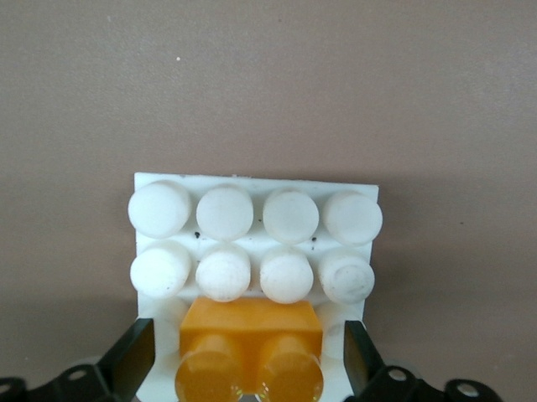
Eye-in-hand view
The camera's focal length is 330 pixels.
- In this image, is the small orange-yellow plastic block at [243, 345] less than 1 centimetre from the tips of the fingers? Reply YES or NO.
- NO.
